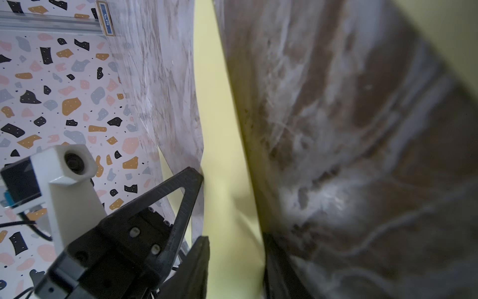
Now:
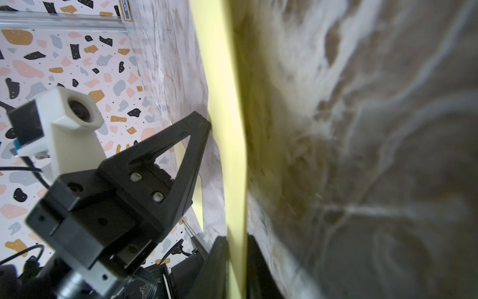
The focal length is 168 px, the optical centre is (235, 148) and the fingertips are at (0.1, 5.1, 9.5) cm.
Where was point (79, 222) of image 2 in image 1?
[87, 290]
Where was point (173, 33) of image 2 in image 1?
[166, 86]
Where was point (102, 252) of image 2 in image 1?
out of view
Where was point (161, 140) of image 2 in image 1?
[158, 196]
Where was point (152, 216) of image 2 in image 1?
[150, 269]
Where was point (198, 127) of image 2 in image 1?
[192, 183]
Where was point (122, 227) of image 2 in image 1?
[123, 284]
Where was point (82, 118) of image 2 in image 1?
[77, 170]
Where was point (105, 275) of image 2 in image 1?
out of view
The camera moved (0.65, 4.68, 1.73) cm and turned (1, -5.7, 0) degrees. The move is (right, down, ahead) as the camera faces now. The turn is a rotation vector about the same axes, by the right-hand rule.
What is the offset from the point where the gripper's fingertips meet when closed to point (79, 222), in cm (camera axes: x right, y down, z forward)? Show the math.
Same point in image 1: (87, 290)
Lens distortion: small, but non-square pixels can throw off triangulation
Depth by eye ≈ 9.2 cm
Right of the camera ≈ -8.6 cm
Down from the camera ≈ 3.8 cm
Offset = (right, down, depth) − fingertips = (-8.6, 3.8, 9.2) − (0.1, 5.1, 9.5) = (-8.7, -1.3, -0.3) cm
Between the fingers? no
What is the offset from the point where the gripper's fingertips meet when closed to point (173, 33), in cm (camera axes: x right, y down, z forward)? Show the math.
Same point in image 1: (166, 86)
Lens distortion: small
Without the rotation = (166, 86) rotated by (-1, 5.7, 0) degrees = (185, 91)
Parallax in y = 91 − 33 = 58 px
Pixels from centre = 91 − 148 = -57 px
Depth = (focal length × move down − pixels from centre × move ahead) ÷ parallax = (168 × 4.68 − (-57) × 1.73) ÷ 58 = (786.24 − (-98.61)) ÷ 58 = 884.85 ÷ 58 = 15.3 cm
Right of the camera ≈ -5.7 cm
Down from the camera ≈ -9.8 cm
Offset = (right, down, depth) − fingertips = (-5.7, -9.8, 15.3) − (0.1, 5.1, 9.5) = (-5.8, -14.9, 5.8) cm
Between the fingers? no
